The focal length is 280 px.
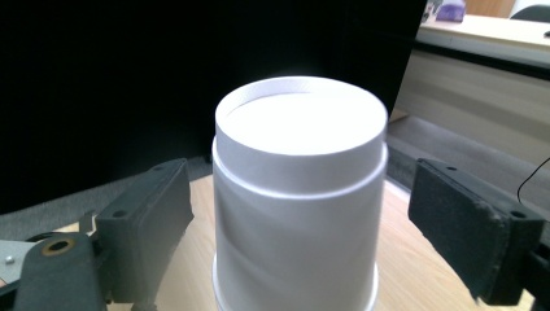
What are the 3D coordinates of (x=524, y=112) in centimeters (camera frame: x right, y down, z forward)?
(110.0, -19.0, 123.1)

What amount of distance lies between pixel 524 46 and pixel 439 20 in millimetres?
541

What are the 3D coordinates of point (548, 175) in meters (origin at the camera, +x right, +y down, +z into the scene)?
(1.439, 0.108, 1.475)

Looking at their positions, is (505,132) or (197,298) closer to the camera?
(197,298)

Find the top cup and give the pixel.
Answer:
[298,188]

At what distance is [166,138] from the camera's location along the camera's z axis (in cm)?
92.0

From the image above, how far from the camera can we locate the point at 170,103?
2.887 ft

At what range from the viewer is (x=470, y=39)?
4.208ft

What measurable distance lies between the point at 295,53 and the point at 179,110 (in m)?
0.446

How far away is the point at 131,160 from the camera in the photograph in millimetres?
902

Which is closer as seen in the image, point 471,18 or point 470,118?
point 470,118

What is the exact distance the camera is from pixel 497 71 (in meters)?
1.269

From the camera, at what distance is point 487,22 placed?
1533 mm

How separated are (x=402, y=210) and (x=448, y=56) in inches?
34.00

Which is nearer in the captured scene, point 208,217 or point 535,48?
point 208,217

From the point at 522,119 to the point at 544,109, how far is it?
0.083m

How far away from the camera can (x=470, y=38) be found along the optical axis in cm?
128.2

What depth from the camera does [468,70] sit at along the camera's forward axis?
1.360 meters
